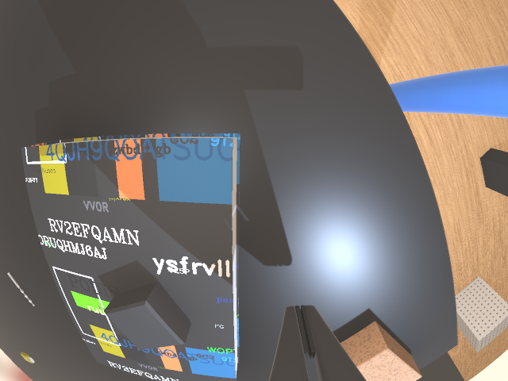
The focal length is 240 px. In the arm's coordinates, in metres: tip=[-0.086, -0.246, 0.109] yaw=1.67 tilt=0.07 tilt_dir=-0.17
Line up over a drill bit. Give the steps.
Drill bit: at (19, 287)
Where the gripper would land: (295, 281)
Offset right in the image ≈ -0.302 m
Offset up in the image ≈ -0.055 m
Image right, in the arm's axes = (cos(yaw), sin(yaw)) = (cos(1.67), sin(1.67)) = (-0.099, 0.995)
Image up, in the arm's axes = (-sin(yaw), cos(yaw)) = (-0.995, -0.099)
Move = offset right × image right + offset up × image up = -0.302 × (-0.099, 0.995) + (-0.055) × (-0.995, -0.099) = (0.085, -0.295) m
Target = tip + move = (-0.086, -0.246) + (0.085, -0.295) = (-0.001, -0.541) m
Distance to move = √(0.085² + (-0.295)²) = 0.307 m
Already lined up (within 0.02 m)? 0.307 ≥ 0.02, so no
